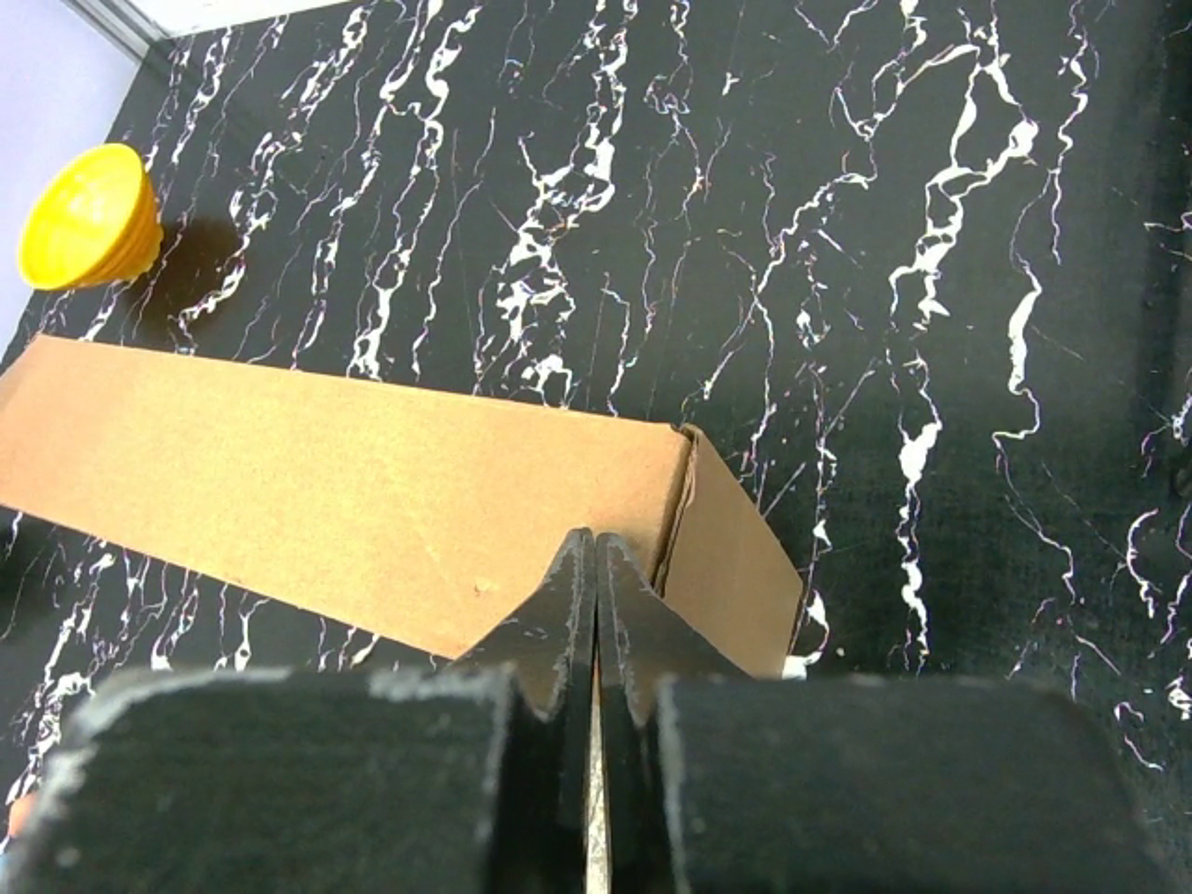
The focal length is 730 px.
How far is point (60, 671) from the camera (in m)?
0.464
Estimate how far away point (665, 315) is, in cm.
38.1
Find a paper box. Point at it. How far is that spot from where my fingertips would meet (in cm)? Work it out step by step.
Where the fingertips would meet: pixel (594, 550), depth ≈ 14.9 cm
Paper box: pixel (403, 513), depth ≈ 17.3 cm
Ahead = object depth − fingertip depth = 17.3 − 14.9 = 2.4 cm
Right of the fingertips ≈ -4.6 cm
Down from the fingertips ≈ -0.6 cm
Total distance = √(ahead² + right² + down²) = √(2.4² + (-4.6)² + (-0.6)²) = 5.2 cm
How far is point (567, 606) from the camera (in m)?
0.103
